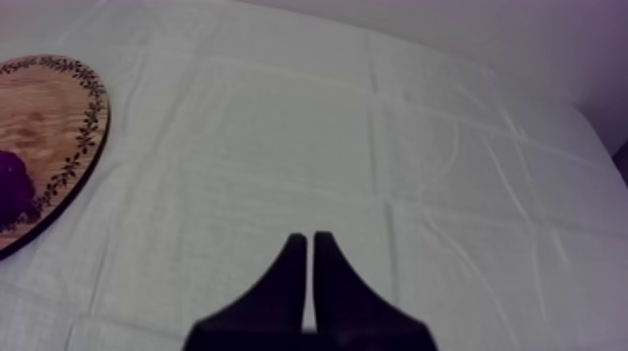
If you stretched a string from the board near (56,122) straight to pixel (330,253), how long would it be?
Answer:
38.0 centimetres
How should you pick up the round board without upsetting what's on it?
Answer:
I should grip it firmly by the rim and keep it level as I lift it.
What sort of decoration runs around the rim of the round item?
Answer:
It has a dark border of leafy sprigs.
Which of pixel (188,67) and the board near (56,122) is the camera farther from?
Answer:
Pixel (188,67)
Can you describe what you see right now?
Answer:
I see my dark gripper fingers over a table covered with a creased pale cloth, with part of a round wooden board and a dark purple object on it at the left edge.
